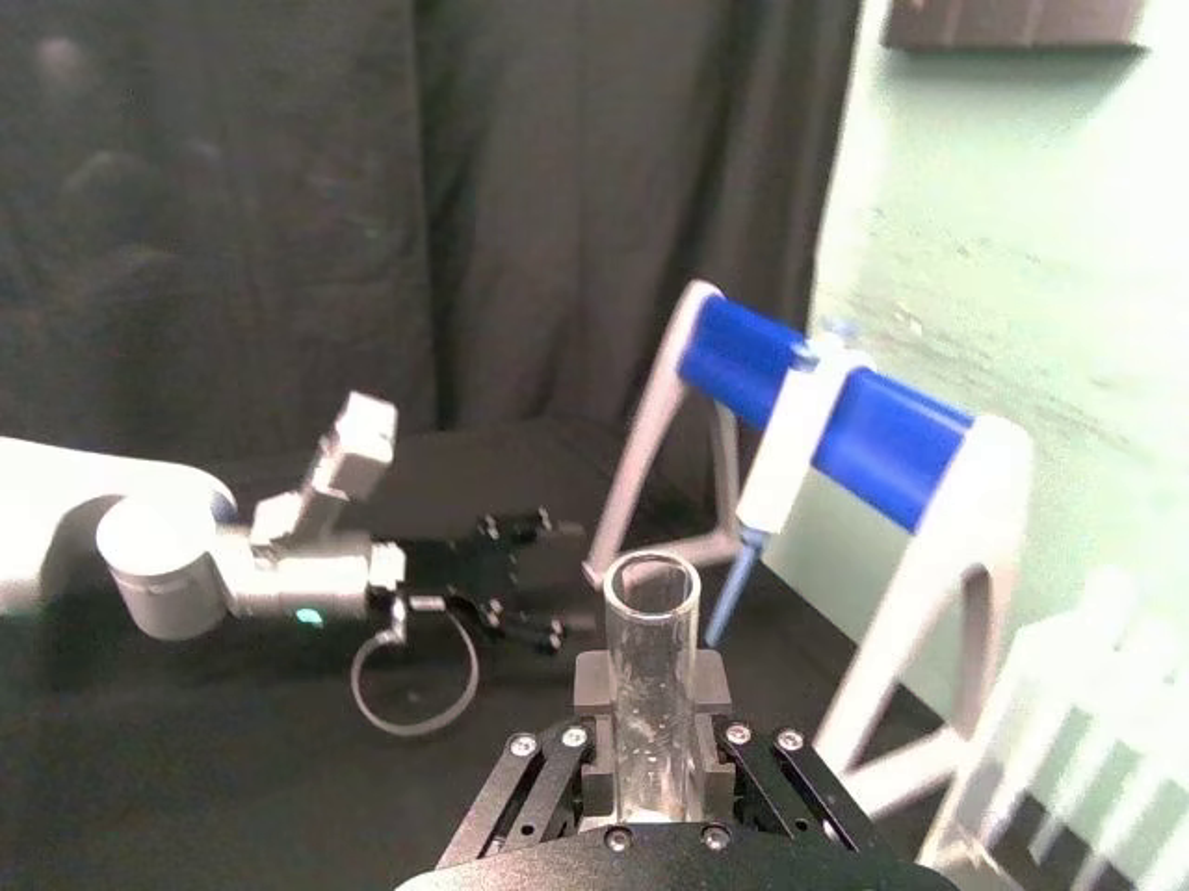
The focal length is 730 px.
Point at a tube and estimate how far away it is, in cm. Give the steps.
Location: (651, 585)
Endpoints: (612, 686), (692, 686)
Apparent span = 692 - 612 = 80 px
Physical span ≈ 1.5 cm
Depth = focal length * physical span / apparent span = 730 * 1.5 / 80 = 13.7 cm
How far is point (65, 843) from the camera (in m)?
0.418
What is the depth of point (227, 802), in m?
0.447
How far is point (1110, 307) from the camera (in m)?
0.660
